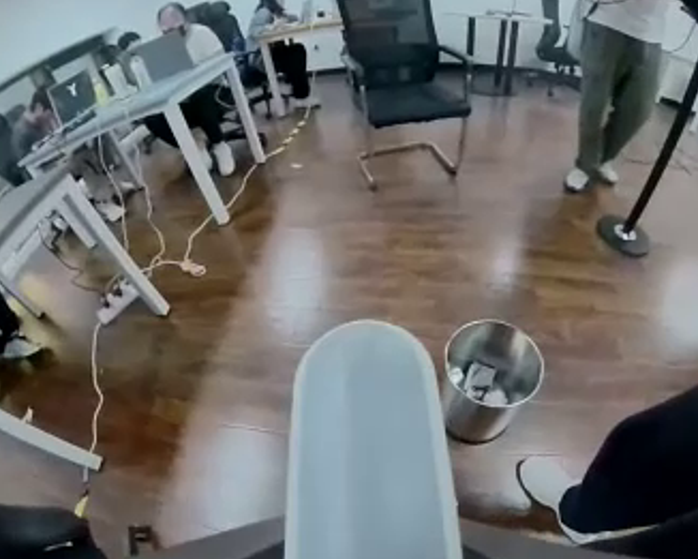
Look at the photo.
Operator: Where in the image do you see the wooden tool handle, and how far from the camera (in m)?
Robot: I can't answer that: there isn't a wooden tool handle in the photo.
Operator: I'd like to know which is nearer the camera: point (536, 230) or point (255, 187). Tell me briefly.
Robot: point (536, 230)
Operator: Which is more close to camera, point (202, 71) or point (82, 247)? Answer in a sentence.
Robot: It's point (202, 71).
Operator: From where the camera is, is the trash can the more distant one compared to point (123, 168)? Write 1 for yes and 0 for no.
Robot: 0
